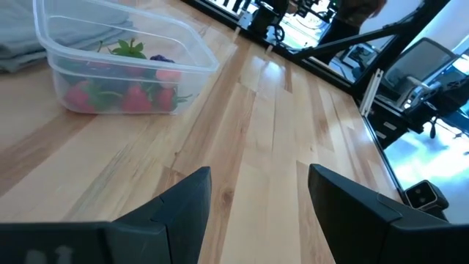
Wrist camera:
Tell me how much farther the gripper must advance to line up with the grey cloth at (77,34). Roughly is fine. 21 cm
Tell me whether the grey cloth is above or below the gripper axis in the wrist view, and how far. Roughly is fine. up by 7 cm
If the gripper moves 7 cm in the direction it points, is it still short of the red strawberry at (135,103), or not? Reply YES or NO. YES
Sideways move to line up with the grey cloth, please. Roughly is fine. left by 20 cm
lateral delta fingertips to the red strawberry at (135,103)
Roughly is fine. left by 12 cm
